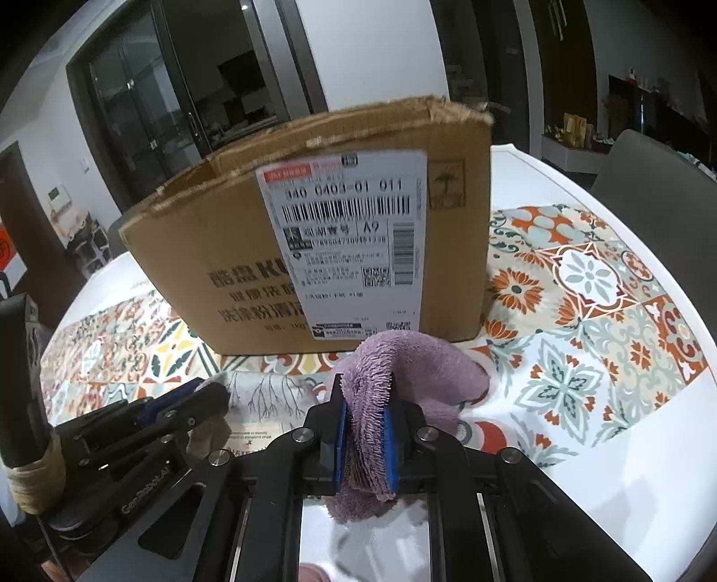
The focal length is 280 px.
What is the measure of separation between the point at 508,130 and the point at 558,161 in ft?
3.483

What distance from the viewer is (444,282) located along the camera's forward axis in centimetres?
14.8

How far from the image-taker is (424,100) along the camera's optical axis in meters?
0.180

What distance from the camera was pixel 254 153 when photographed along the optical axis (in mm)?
222

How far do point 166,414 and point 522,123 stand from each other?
10.075ft

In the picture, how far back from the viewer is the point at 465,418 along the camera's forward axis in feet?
0.509

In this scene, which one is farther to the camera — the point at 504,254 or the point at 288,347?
the point at 504,254

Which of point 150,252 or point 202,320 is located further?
point 202,320

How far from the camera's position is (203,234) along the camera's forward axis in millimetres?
129

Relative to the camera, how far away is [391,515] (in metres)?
0.124

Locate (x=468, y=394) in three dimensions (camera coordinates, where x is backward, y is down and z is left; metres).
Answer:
(-0.154, 0.052, -0.065)

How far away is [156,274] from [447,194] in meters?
0.189

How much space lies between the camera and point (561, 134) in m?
1.414

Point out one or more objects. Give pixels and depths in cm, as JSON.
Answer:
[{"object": "cardboard box", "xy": [224, 251], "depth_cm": 13.8}]

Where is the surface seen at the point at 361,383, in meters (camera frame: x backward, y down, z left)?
(-0.105, 0.029, 0.000)

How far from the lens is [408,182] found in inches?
4.18

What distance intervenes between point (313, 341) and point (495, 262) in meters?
0.183

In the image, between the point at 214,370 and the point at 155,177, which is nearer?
the point at 214,370
